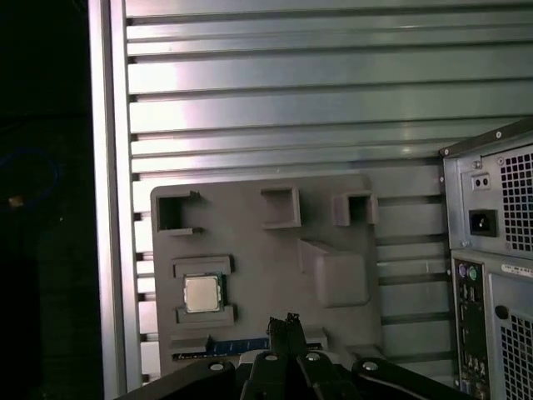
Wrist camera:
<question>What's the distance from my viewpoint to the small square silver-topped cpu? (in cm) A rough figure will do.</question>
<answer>31 cm</answer>
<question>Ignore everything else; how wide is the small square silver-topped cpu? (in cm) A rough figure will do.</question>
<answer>3 cm</answer>
